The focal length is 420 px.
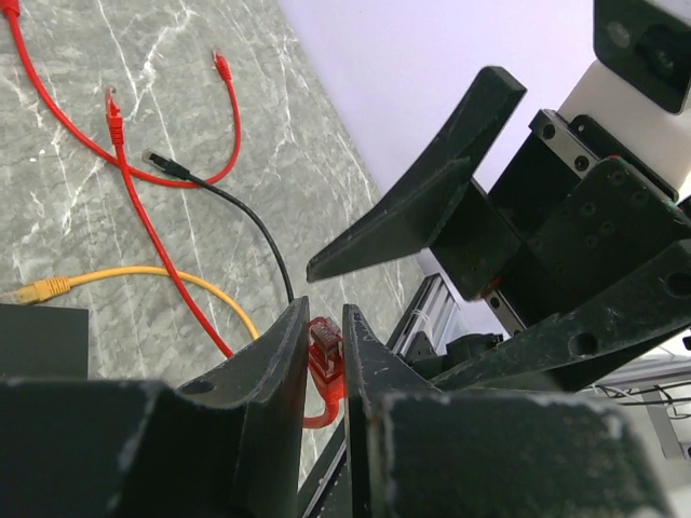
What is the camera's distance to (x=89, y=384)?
1.34 inches

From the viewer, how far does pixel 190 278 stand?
381 millimetres

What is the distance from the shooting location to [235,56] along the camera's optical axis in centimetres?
56.6

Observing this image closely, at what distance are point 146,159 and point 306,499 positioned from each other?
357 mm

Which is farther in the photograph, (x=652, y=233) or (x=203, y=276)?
(x=203, y=276)

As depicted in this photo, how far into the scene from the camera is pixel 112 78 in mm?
395

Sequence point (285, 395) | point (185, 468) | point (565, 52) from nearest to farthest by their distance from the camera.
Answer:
point (185, 468), point (285, 395), point (565, 52)

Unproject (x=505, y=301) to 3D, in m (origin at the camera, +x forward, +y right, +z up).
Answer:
(0.208, 0.080, -0.020)

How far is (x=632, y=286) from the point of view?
13.4cm

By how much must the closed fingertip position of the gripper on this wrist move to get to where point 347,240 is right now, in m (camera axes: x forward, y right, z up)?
(0.046, 0.007, 0.028)

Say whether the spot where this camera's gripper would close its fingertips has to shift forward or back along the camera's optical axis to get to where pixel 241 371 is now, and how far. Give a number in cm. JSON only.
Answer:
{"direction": "back", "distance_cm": 6.4}

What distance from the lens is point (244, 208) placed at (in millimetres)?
463

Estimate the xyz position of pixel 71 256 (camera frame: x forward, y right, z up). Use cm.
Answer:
(31.1, -20.2, 0.4)

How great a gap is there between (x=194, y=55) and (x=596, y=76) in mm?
467

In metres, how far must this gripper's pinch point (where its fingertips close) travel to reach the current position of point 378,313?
0.48

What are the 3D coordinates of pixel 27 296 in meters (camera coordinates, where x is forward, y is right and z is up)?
(0.269, -0.204, -0.022)

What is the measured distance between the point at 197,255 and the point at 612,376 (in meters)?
0.69

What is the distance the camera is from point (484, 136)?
0.582 ft

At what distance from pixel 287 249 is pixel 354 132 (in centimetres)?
35.6

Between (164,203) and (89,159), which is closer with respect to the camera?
(89,159)

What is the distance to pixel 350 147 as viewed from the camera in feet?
2.45

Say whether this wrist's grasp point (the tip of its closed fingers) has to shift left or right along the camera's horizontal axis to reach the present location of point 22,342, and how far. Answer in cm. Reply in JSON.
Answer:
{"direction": "left", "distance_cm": 18.4}

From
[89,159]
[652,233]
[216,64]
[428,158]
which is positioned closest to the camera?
[652,233]

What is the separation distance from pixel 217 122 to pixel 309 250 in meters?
0.19

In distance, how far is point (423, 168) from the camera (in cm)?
18.9

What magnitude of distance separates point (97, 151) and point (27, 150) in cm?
5.0

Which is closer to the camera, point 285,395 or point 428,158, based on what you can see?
point 285,395
